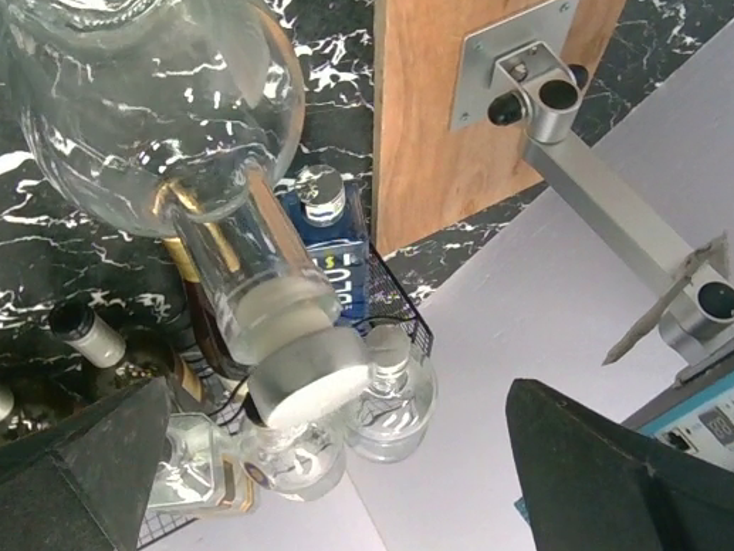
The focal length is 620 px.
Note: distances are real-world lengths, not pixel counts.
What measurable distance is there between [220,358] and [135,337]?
0.268ft

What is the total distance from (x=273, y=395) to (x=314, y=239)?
0.975 feet

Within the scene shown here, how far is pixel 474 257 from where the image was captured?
32.56 inches

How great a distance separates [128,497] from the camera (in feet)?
0.386

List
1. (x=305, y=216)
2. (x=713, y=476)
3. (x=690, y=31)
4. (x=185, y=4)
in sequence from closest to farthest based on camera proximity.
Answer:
(x=713, y=476) < (x=185, y=4) < (x=305, y=216) < (x=690, y=31)

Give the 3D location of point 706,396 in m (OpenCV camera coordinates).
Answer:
(0.141, 0.051, 0.259)

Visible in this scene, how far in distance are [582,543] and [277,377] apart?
78 mm

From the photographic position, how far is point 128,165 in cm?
17.4

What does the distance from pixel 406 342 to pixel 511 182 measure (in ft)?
0.993

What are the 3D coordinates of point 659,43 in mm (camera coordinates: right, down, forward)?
(281, -223, 610)

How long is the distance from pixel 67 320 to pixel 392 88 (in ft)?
0.896

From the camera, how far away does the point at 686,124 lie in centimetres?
67.3

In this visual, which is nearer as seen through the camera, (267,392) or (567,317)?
(267,392)

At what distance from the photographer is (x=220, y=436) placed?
468 millimetres

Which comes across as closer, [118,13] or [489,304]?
[118,13]

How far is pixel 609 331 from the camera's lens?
0.725 m

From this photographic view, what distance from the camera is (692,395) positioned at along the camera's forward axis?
0.267 meters

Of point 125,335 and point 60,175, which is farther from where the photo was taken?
point 125,335

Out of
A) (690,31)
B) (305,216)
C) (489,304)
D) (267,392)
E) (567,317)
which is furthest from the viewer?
(489,304)

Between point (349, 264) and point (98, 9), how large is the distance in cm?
32.2

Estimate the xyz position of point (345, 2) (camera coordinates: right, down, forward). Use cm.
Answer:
(-1.3, -16.4, 37.5)

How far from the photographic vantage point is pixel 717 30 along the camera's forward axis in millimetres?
648

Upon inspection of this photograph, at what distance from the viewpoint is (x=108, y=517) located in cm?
10.7
